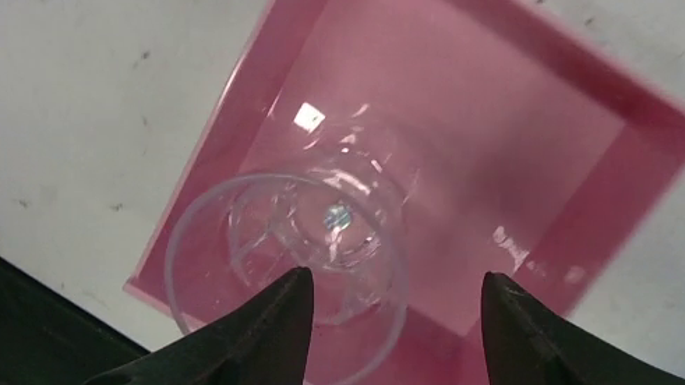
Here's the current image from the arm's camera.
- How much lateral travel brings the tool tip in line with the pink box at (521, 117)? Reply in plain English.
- For the fingers to line up with the pink box at (521, 117), the hand should shift 2.2 inches right.
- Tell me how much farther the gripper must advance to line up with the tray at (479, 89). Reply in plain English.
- The tray at (479, 89) lies ahead of the gripper tips, along the gripper axis, by 4.8 inches.
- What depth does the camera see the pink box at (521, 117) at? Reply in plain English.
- The estimated depth of the pink box at (521, 117) from the camera is 9.9 inches.
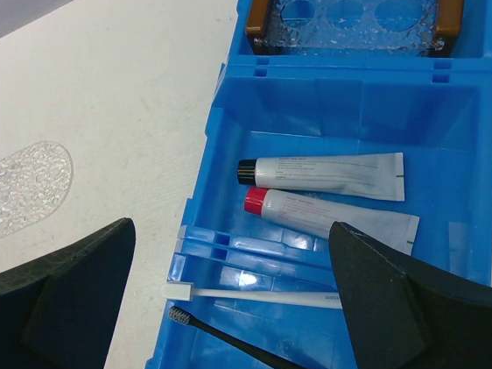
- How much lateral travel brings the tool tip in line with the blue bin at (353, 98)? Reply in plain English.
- For the fingers to line up with the blue bin at (353, 98), the hand should shift 3.9 inches right.
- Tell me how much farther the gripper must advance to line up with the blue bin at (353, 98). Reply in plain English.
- The blue bin at (353, 98) lies ahead of the gripper tips, along the gripper axis, by 6.2 inches.
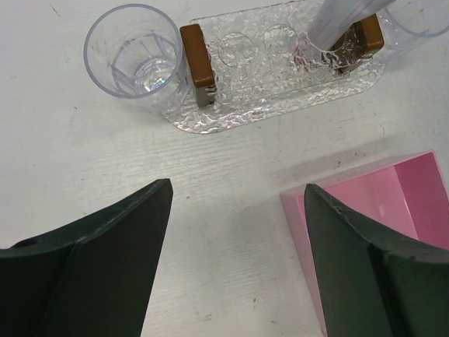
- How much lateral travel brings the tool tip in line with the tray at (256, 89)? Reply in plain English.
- For the fingers to line up with the tray at (256, 89), the hand should shift 0.5 inches right.
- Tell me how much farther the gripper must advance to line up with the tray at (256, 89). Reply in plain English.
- The tray at (256, 89) lies ahead of the gripper tips, along the gripper axis, by 7.9 inches.
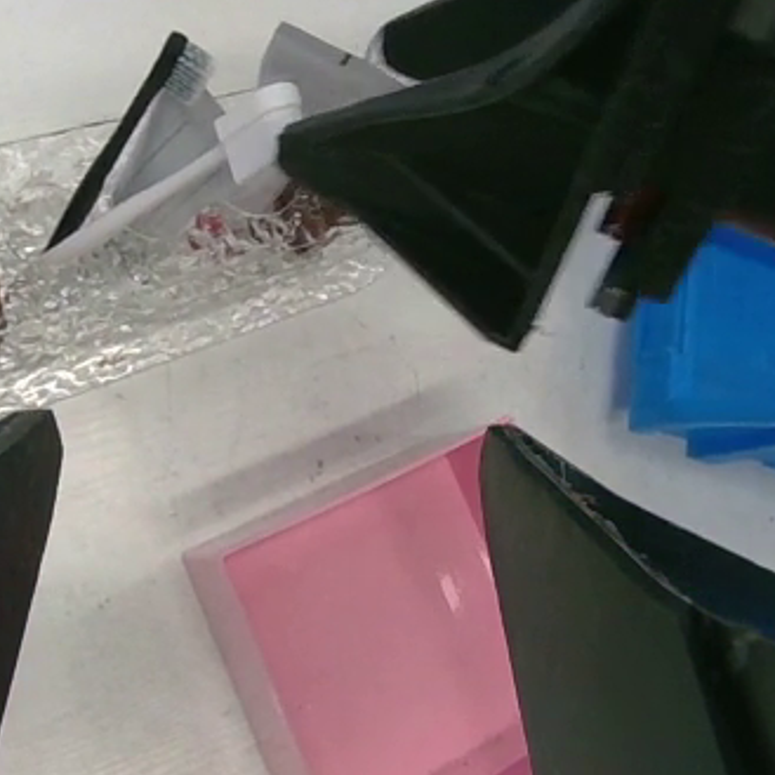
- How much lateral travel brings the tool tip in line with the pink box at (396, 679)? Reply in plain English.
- For the fingers to line up with the pink box, the hand should shift 2.0 inches right.
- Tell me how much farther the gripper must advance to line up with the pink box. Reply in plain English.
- The pink box lies ahead of the gripper tips, along the gripper axis, by 2.8 inches.
